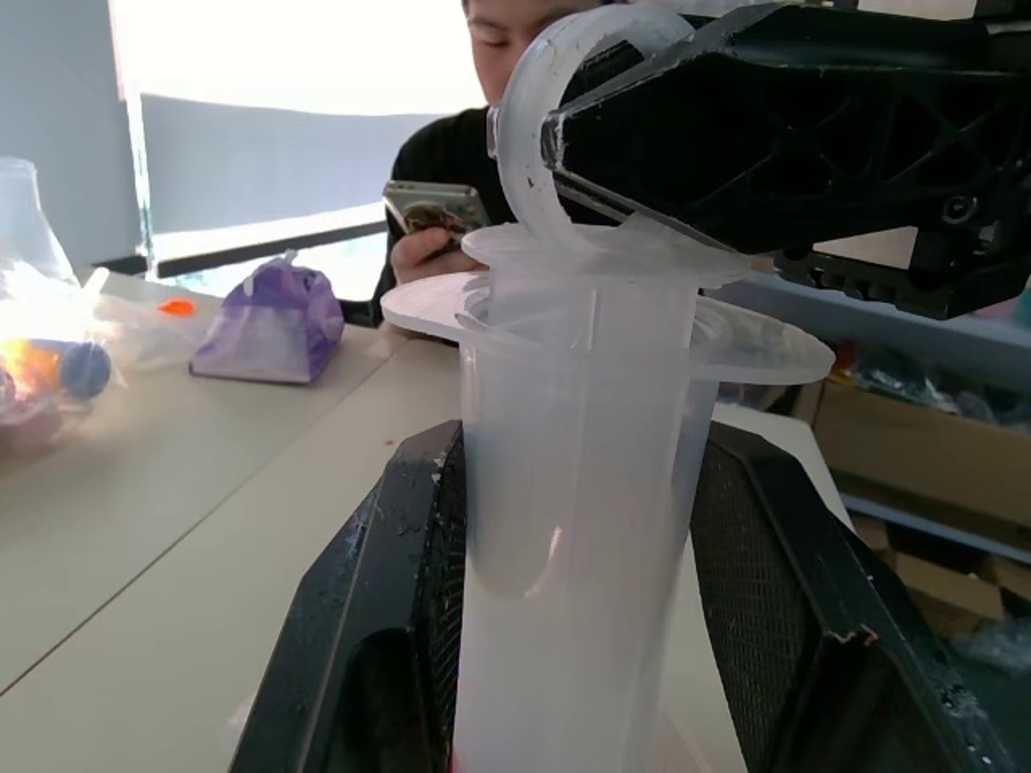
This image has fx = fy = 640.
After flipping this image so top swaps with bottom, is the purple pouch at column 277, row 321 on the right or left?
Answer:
left
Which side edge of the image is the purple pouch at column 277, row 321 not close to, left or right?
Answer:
right
